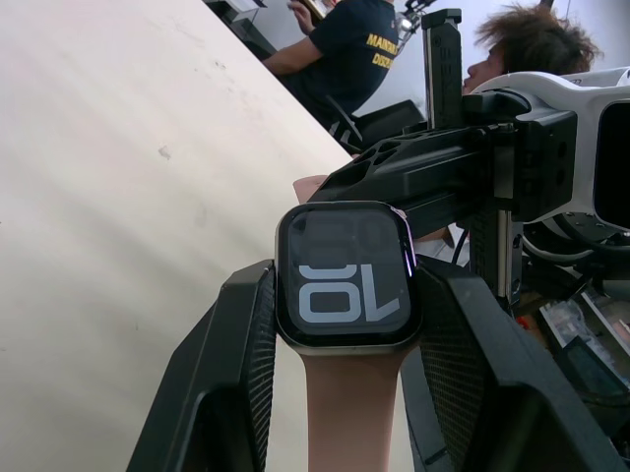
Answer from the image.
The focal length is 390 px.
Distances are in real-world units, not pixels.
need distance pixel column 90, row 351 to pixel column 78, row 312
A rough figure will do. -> approx 2 centimetres
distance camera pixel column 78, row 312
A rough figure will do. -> About 16 centimetres from the camera.
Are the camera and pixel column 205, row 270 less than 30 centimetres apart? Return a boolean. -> True
